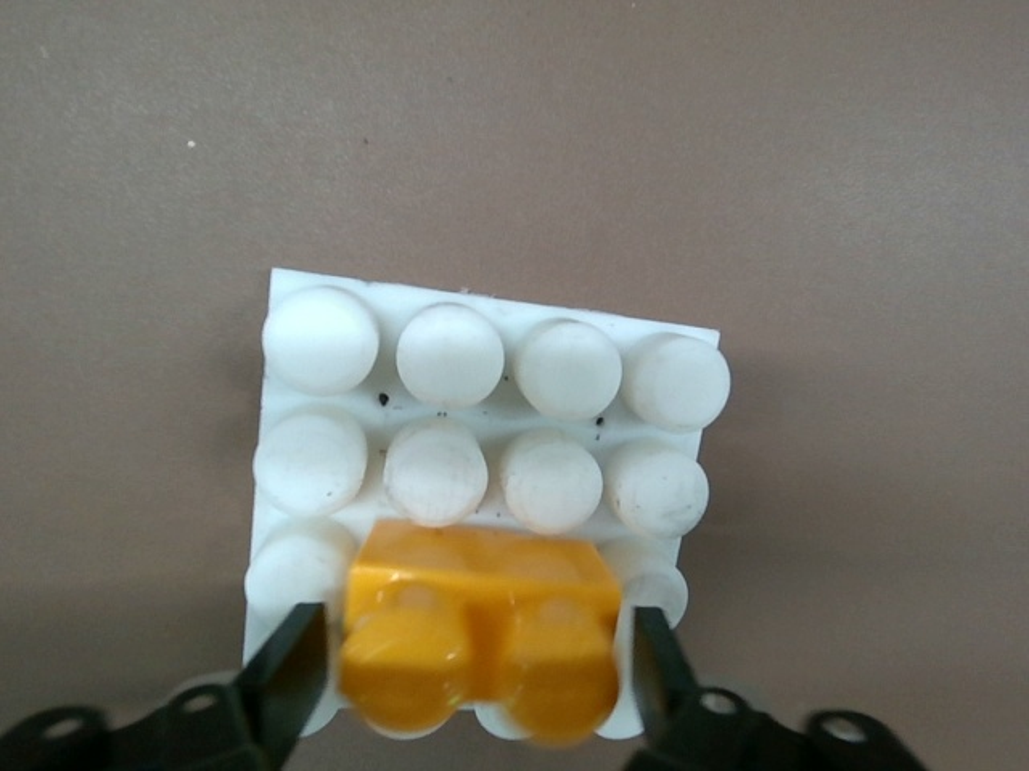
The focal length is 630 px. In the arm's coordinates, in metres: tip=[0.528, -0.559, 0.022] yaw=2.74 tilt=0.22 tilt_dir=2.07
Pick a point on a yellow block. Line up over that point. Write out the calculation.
Yellow block: pixel (462, 614)
Where the gripper would land: (480, 627)
Gap right in the image ≈ -0.006 m
Gap up in the image ≈ 0.017 m
Image right, in the arm's axes = (cos(yaw), sin(yaw)) = (cos(2.74), sin(2.74)) = (-0.920, 0.391)
Image up, in the arm's axes = (-sin(yaw), cos(yaw)) = (-0.391, -0.920)
Move = gap right × image right + gap up × image up = -0.006 × (-0.920, 0.391) + 0.017 × (-0.391, -0.920) = (-0.001, -0.018) m
New position = tip + move = (0.528, -0.559) + (-0.001, -0.018) = (0.527, -0.577) m
Distance to move = √((-0.001)² + (-0.018)²) = 0.018 m
Lined up to begin with (within 0.02 m)? 0.018 < 0.02, so yes
